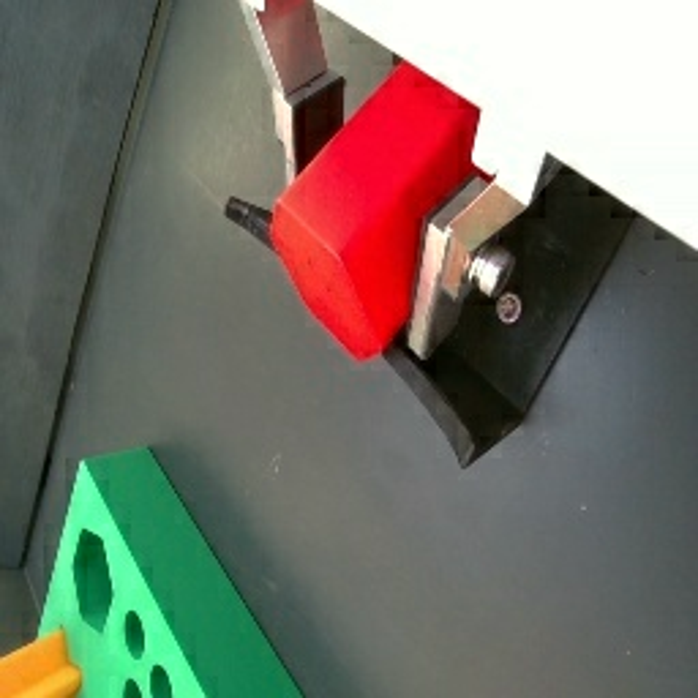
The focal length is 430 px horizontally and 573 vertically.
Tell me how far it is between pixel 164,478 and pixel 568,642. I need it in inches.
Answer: ~10.5 inches
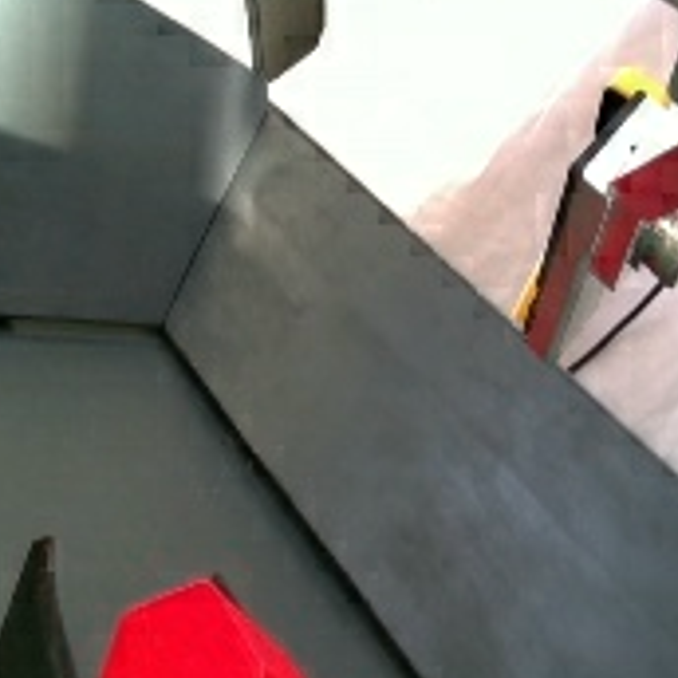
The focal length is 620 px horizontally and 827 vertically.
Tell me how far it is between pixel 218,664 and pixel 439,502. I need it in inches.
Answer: ~10.4 inches
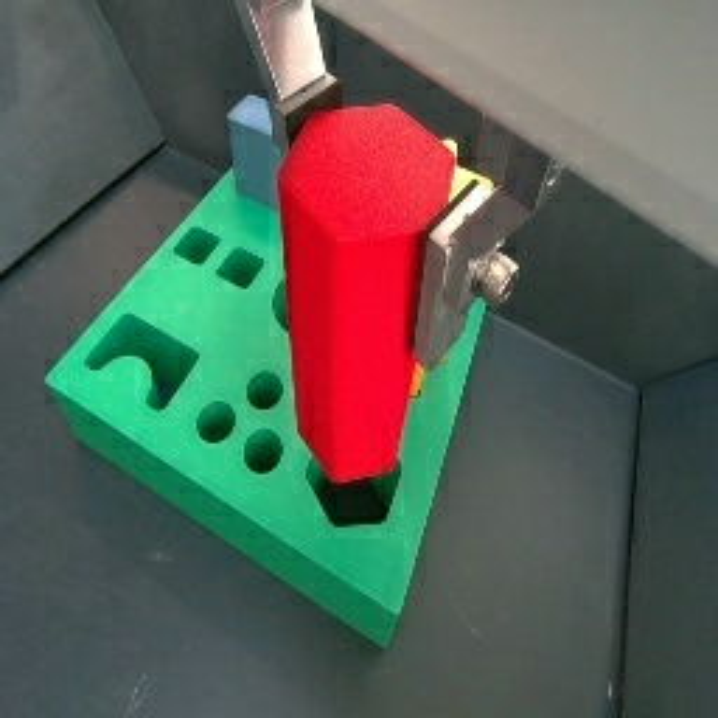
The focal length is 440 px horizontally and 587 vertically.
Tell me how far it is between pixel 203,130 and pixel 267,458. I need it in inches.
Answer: ~11.8 inches
